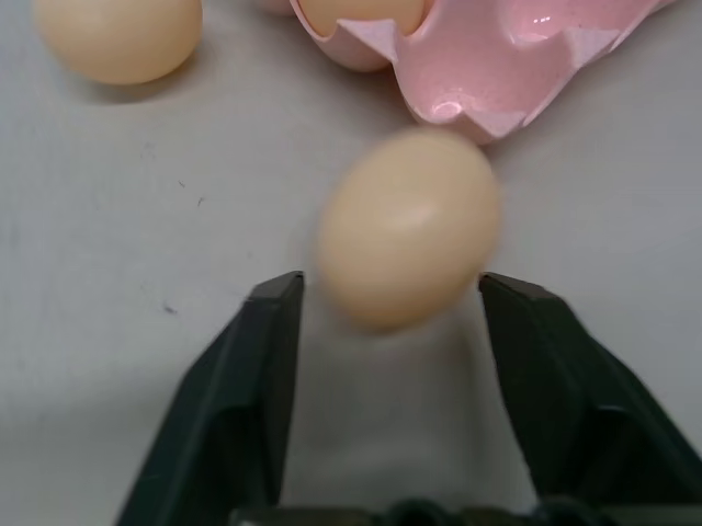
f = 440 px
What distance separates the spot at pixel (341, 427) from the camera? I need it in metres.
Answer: around 0.093 metres
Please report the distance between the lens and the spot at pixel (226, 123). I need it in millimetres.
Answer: around 137 millimetres
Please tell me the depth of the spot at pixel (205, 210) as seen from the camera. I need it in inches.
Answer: around 4.8 inches
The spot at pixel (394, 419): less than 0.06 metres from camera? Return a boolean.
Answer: false
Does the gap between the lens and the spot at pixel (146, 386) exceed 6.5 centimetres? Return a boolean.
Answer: true
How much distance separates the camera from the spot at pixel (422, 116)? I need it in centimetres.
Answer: around 12.0 centimetres
